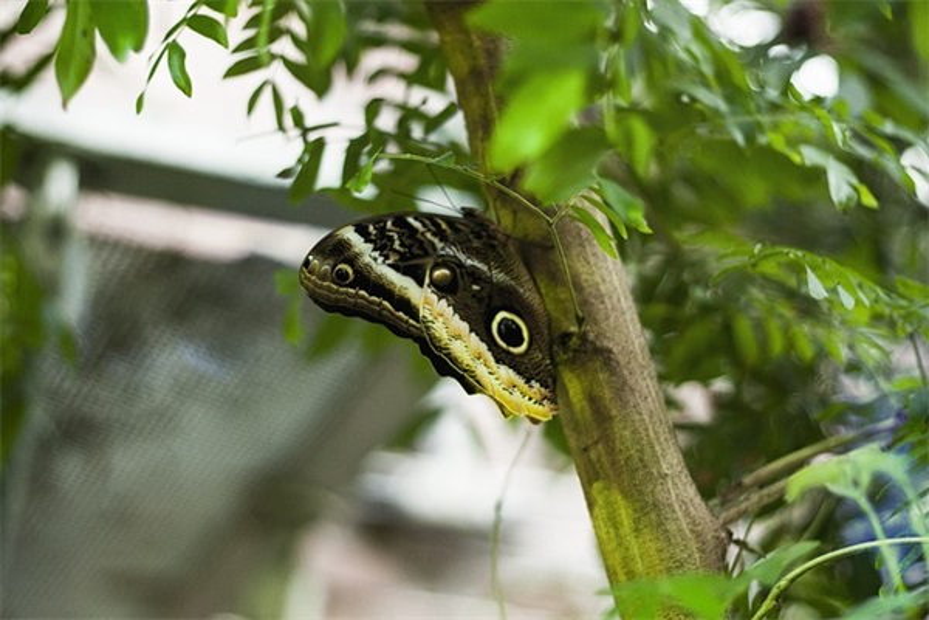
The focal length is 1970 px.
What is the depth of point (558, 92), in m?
0.49
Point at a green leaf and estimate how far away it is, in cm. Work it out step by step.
Pixel: (847, 473)
Edges: (787, 485), (905, 462)
Apparent size = sqrt((905 - 787)**2 + (485 - 462)**2) = 120 px
Real size ~ 4.1 cm
Distance = focal length * real size / apparent size = 1970 * 4.1 / 120 = 67.3 cm
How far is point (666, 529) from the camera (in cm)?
70.3
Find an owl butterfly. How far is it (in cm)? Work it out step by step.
Pixel: (443, 301)
Edges: (332, 233), (551, 369)
Apparent size = sqrt((551 - 332)**2 + (369 - 233)**2) = 258 px
Real size ~ 9.2 cm
Distance = focal length * real size / apparent size = 1970 * 9.2 / 258 = 70.2 cm
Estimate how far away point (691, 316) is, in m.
0.97
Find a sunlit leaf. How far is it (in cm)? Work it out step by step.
Pixel: (536, 117)
Edges: (493, 165), (576, 72)
Apparent size = sqrt((576 - 493)**2 + (165 - 72)**2) = 125 px
Real size ~ 3.1 cm
Distance = focal length * real size / apparent size = 1970 * 3.1 / 125 = 48.9 cm
